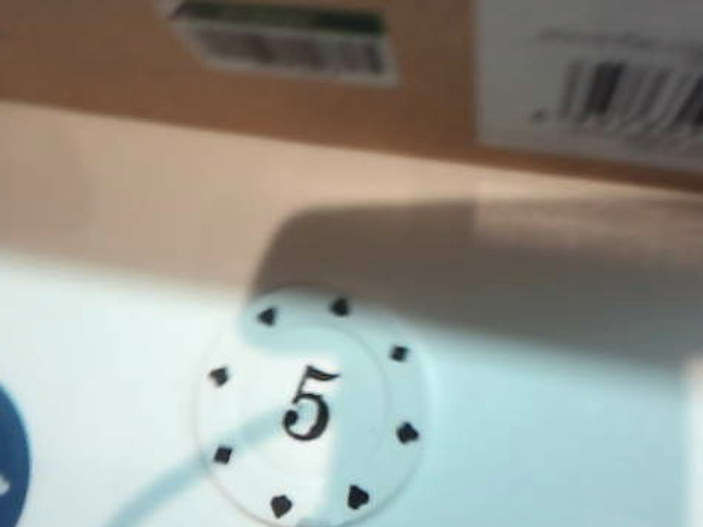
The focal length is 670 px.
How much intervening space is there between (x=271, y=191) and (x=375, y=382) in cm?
3.7

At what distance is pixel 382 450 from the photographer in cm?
10.7

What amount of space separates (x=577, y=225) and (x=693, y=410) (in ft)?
0.107

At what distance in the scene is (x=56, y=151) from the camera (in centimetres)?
12.7

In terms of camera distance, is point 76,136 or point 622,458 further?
point 76,136

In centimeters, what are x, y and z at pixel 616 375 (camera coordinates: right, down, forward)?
(4.0, 1.7, 10.2)

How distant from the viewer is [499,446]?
0.103 meters

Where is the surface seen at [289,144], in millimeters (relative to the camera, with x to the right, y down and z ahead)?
(-11, -21, 118)

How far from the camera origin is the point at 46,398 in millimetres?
119

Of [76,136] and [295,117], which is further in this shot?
[76,136]

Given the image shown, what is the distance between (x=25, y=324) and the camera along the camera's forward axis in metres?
0.122

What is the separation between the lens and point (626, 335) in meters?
0.102

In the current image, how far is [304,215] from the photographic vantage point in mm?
115

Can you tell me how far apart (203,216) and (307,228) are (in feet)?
0.062

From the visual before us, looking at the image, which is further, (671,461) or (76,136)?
(76,136)

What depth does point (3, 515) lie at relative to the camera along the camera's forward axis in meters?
0.116
